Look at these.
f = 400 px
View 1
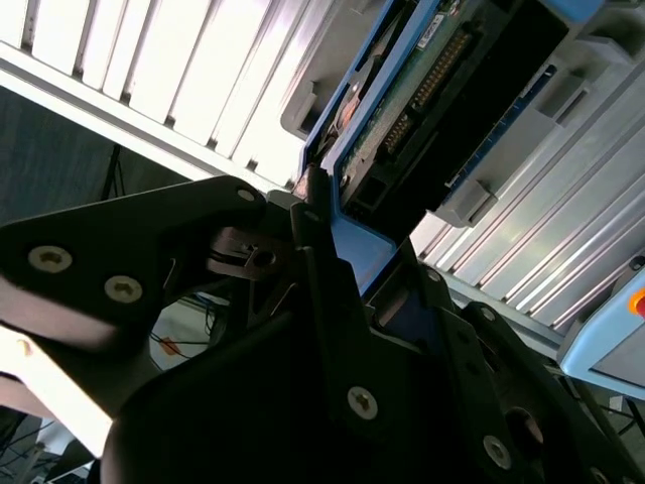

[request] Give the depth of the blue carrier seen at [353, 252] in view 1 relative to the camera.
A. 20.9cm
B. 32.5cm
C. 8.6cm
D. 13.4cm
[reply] D
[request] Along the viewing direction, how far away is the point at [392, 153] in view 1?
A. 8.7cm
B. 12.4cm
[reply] B
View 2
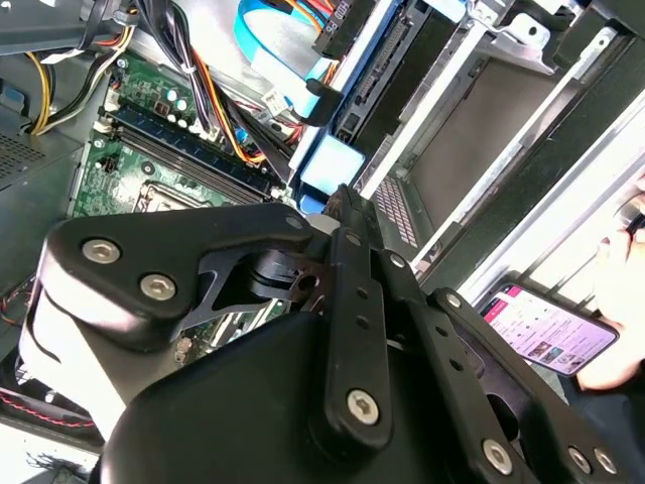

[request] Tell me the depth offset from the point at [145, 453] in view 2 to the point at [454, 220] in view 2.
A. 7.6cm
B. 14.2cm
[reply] B
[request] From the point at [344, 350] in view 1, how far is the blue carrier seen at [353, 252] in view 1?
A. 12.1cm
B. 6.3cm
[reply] B
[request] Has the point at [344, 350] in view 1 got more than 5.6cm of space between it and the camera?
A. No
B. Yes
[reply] B
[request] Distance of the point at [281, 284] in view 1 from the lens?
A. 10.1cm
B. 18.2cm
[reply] A
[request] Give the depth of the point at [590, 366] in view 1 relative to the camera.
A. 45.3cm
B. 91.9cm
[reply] A
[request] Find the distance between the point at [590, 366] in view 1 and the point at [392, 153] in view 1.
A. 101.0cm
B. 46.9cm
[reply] B
